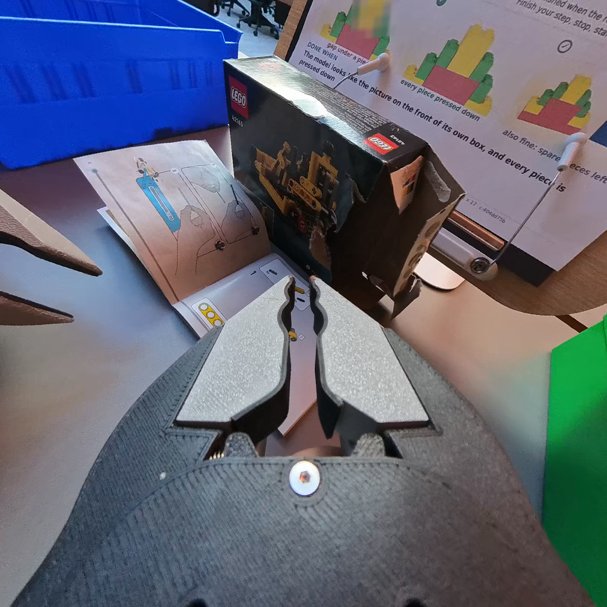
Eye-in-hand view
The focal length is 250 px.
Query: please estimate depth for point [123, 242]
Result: I'd say 214 millimeters.
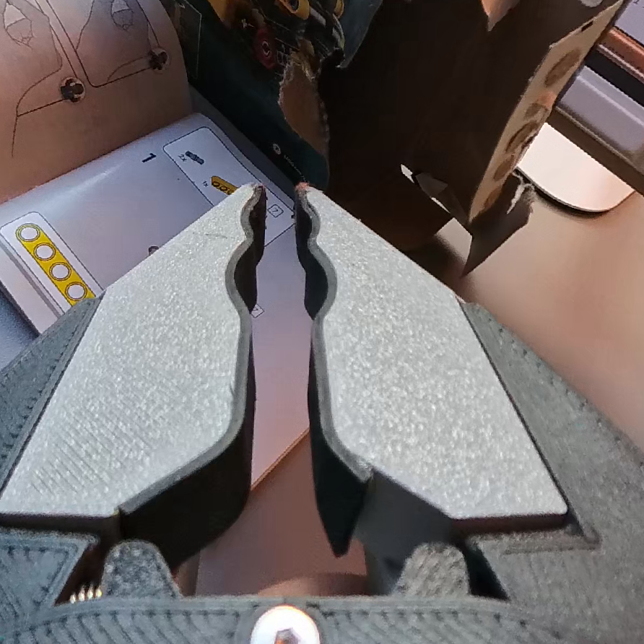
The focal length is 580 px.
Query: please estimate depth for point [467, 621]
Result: I'd say 57 millimeters.
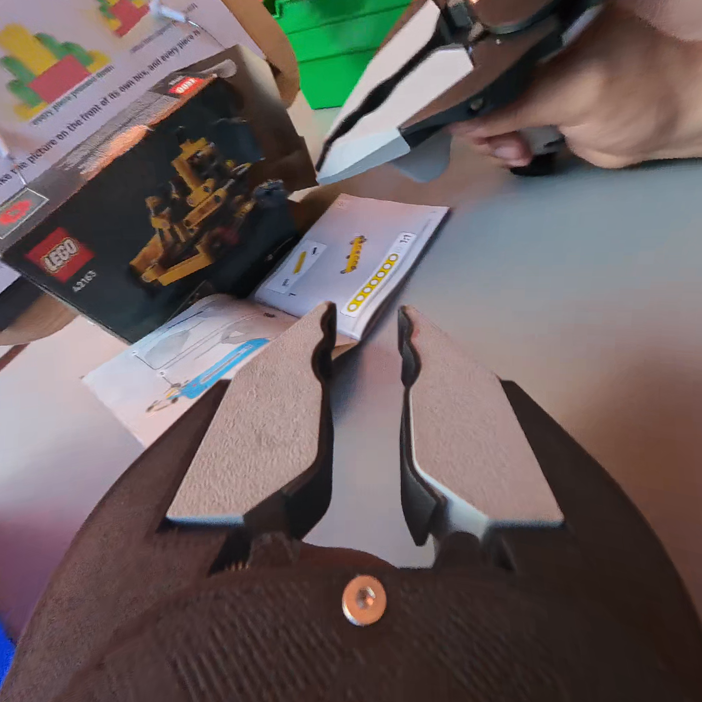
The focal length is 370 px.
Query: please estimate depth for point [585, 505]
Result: I'd say 64 millimeters.
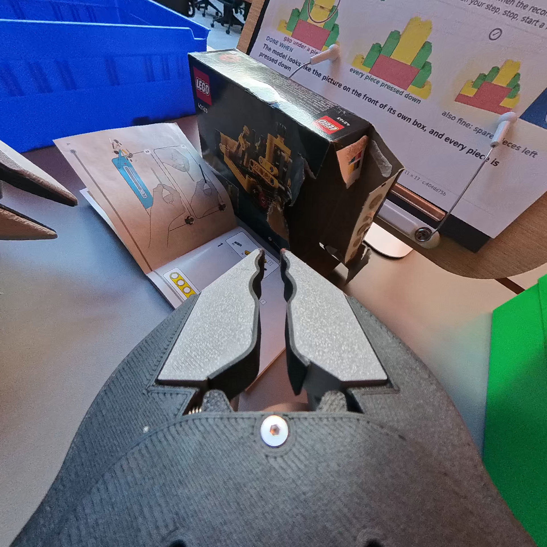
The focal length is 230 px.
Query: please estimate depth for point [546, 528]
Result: I'd say 110 millimeters.
